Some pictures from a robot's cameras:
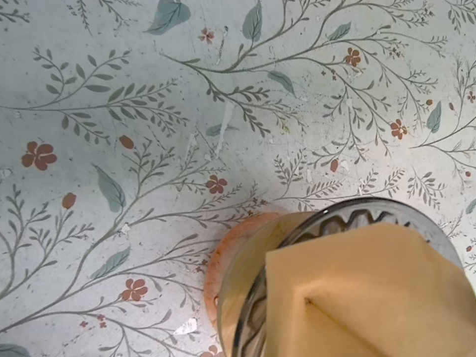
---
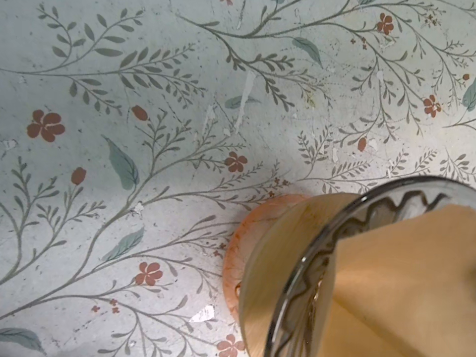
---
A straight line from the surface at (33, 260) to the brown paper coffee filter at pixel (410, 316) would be 21 cm long.
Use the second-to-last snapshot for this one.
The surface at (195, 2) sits 28 cm from the camera.
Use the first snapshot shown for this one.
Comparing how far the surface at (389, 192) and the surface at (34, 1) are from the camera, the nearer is the surface at (34, 1).
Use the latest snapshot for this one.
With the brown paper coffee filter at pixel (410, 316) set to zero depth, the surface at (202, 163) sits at 11 cm.
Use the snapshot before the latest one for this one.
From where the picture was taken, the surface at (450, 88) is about 32 cm away.
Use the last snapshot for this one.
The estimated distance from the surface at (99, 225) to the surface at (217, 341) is 10 cm.
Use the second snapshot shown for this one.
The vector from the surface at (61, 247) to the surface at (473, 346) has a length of 23 cm.
